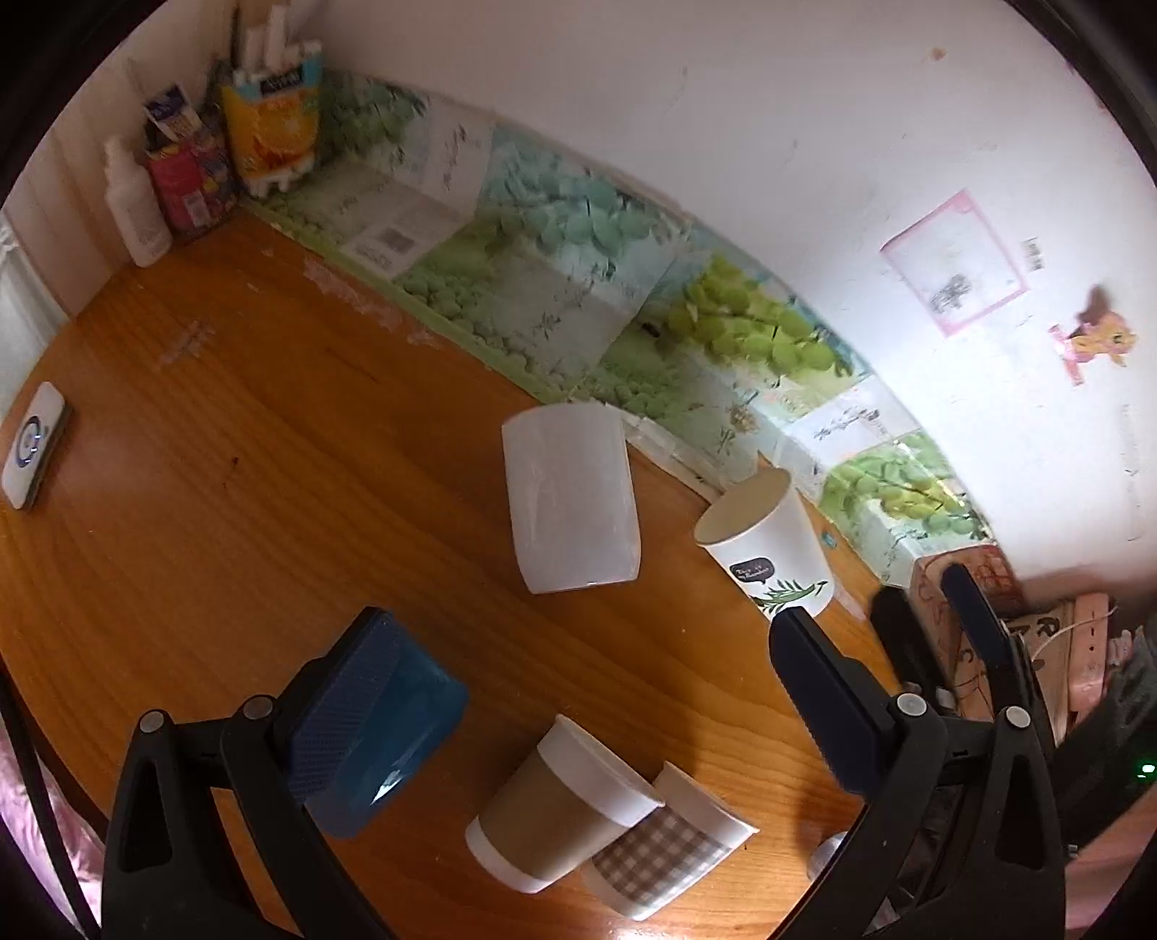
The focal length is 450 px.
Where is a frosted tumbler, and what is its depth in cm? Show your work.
Location: (572, 500)
Edge pixels: (558, 403), (583, 588)
Size in the image = sqrt((583 - 558)^2 + (588 - 403)^2) = 187 px
True size: about 9.0 cm
Distance = focal length * true size / size in the image = 450 * 9.0 / 187 = 21.7 cm
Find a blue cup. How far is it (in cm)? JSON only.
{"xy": [384, 745], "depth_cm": 14.7}
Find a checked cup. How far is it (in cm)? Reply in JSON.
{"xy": [666, 847], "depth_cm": 16.3}
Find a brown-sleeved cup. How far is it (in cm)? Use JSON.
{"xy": [557, 803], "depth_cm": 15.7}
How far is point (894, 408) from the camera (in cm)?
25.7
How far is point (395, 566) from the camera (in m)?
0.222
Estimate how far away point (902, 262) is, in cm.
17.9
